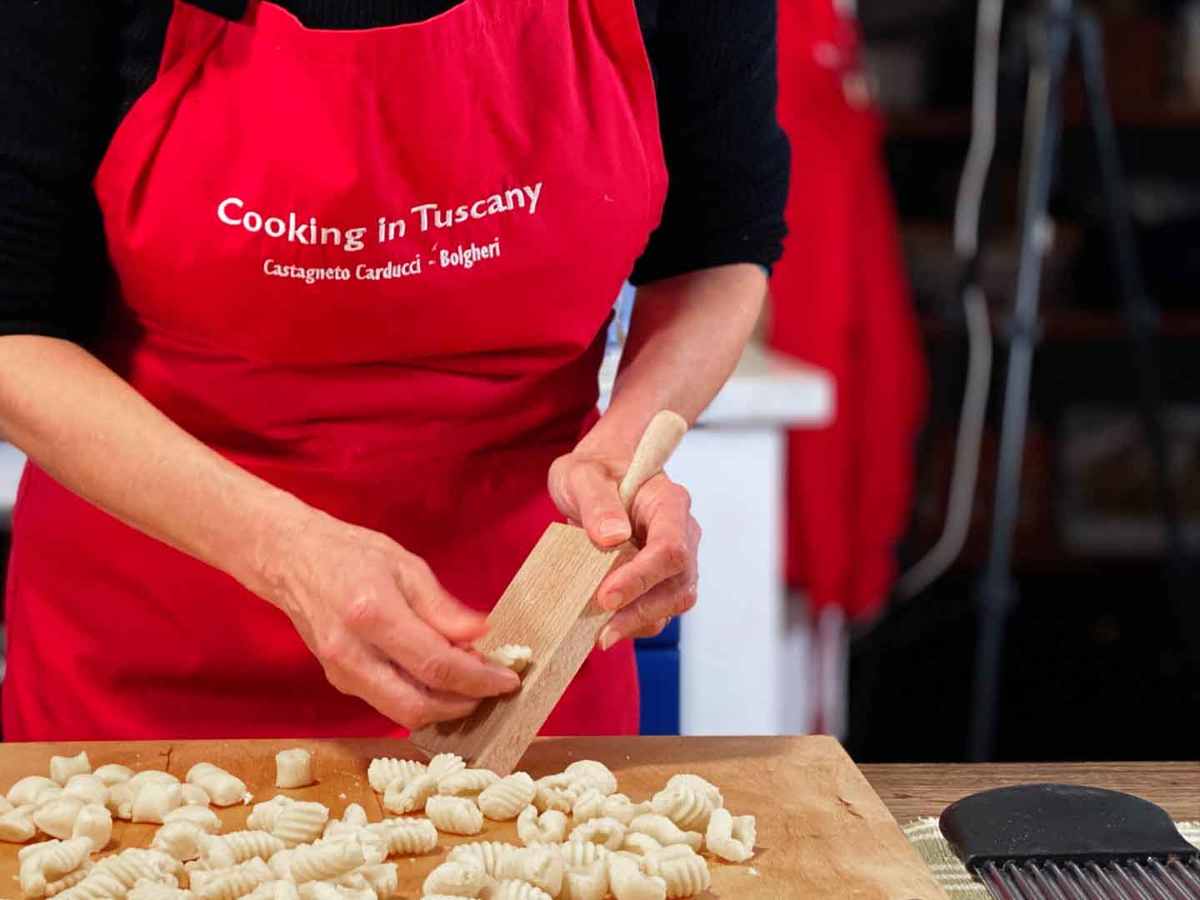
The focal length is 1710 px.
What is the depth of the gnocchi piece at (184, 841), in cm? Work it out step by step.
Edge pixels: (157, 829), (204, 851)
Actual size ≈ 2.7 cm
Size in pixels = sqrt((204 - 157)^2 + (851 - 829)^2) = 52 px
Depth = focal length * actual size / size in pixels = 1710 * 2.7 / 52 = 88.8 cm
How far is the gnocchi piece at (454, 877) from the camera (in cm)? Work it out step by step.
Edge pixels: (426, 877), (494, 882)
Actual size ≈ 3.4 cm
Size in pixels = sqrt((494 - 426)^2 + (882 - 877)^2) = 68 px
Depth = focal length * actual size / size in pixels = 1710 * 3.4 / 68 = 85.5 cm
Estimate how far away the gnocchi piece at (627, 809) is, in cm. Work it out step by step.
Edge pixels: (606, 796), (647, 812)
Actual size ≈ 2.4 cm
Size in pixels = sqrt((647 - 606)^2 + (812 - 796)^2) = 44 px
Depth = focal length * actual size / size in pixels = 1710 * 2.4 / 44 = 93.3 cm
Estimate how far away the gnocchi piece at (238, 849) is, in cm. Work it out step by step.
Edge pixels: (200, 859), (286, 845)
Actual size ≈ 4.5 cm
Size in pixels = sqrt((286 - 200)^2 + (859 - 845)^2) = 87 px
Depth = focal length * actual size / size in pixels = 1710 * 4.5 / 87 = 88.4 cm
